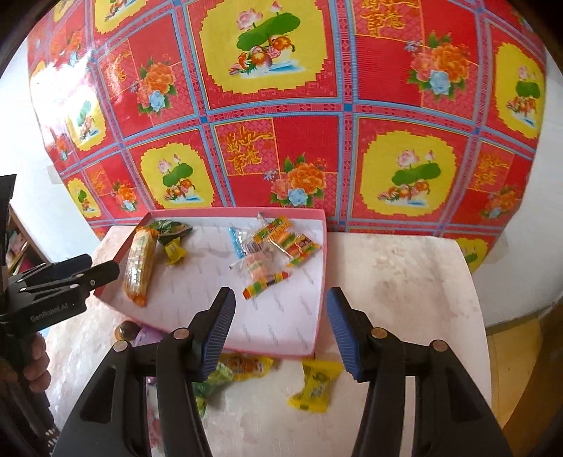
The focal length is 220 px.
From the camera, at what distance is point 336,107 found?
0.555 feet

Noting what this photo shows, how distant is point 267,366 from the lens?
157 mm

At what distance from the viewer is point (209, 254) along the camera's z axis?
0.869 feet

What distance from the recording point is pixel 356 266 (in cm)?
22.9

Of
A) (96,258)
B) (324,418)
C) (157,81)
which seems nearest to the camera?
(324,418)

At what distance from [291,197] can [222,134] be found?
11.0cm

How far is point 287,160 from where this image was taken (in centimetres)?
22.2

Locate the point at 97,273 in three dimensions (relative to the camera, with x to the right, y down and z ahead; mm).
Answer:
(-159, 33, 134)

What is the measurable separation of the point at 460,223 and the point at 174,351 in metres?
0.34

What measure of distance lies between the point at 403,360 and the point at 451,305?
0.19 metres

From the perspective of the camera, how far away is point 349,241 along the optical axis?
0.26m

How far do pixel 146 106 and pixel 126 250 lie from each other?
0.671ft

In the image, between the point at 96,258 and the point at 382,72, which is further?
the point at 96,258

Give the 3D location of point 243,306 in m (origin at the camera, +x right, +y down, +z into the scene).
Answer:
(-0.039, 0.072, 0.211)

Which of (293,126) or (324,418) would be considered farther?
(293,126)

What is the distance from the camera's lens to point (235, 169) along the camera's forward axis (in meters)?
0.24

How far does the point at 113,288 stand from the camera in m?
0.23
